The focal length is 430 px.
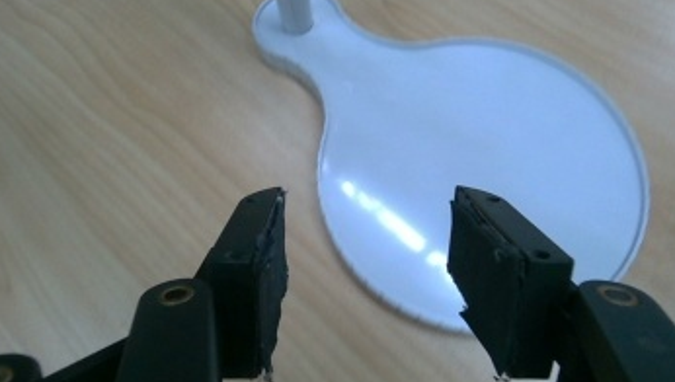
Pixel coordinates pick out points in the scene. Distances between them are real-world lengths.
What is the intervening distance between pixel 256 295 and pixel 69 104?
0.28m

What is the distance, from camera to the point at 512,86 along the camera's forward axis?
0.25 m

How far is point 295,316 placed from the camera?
0.22 metres

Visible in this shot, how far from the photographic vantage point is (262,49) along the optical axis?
0.897 feet

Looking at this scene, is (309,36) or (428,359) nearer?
(428,359)

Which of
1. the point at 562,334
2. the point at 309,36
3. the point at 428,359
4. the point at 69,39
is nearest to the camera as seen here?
the point at 562,334

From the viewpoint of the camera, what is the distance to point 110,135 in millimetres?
268

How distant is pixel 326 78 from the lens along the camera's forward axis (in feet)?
0.85

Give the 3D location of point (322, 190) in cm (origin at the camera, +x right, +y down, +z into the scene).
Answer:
(-0.8, 0.0, 23.2)

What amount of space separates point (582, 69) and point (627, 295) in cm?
23.7

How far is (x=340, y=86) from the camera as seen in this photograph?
0.26 m

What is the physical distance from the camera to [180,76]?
11.03 inches

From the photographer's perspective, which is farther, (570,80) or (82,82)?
(82,82)

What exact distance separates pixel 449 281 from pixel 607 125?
126 mm

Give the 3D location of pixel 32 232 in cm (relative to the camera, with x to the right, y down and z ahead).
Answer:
(-18.1, 2.5, 24.8)

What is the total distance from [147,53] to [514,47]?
9.42 inches

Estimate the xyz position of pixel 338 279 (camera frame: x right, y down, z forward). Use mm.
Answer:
(0, 47, 222)

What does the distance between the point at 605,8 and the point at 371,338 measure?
25.4 cm

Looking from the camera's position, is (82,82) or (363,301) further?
(82,82)

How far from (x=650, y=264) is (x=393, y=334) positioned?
13.5 cm

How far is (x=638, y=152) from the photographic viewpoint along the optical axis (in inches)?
8.85

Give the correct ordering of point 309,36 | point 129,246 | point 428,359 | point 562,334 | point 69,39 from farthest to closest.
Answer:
1. point 69,39
2. point 309,36
3. point 129,246
4. point 428,359
5. point 562,334

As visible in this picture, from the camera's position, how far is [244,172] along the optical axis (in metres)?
0.25
